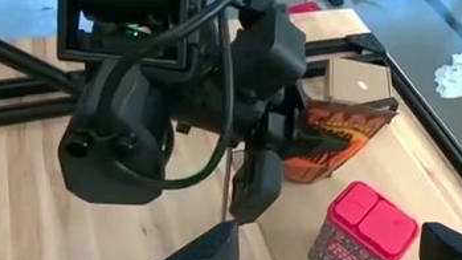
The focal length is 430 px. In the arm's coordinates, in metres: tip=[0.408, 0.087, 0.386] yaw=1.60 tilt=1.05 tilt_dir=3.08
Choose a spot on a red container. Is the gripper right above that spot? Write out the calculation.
Red container: pixel (368, 232)
Going straight down, the gripper lands: below the image
Error right in the image: about 0.073 m
Error up in the image: about 0.108 m
Image right, in the arm's axes = (cos(yaw), sin(yaw)) = (cos(1.60), sin(1.60)) = (-0.029, 1.000)
Image up, in the arm's axes = (-sin(yaw), cos(yaw)) = (-1.000, -0.029)
Move = error right * image right + error up * image up = 0.073 * (-0.029, 1.000) + 0.108 * (-1.000, -0.029) = (-0.110, 0.070) m
Goal = tip + move = (0.408, 0.087) + (-0.110, 0.070) = (0.298, 0.157) m
Distance to move = sqrt((-0.110)^2 + 0.070^2) = 0.130 m
Lined up (within 0.02 m)? 0.130 >= 0.02, so no
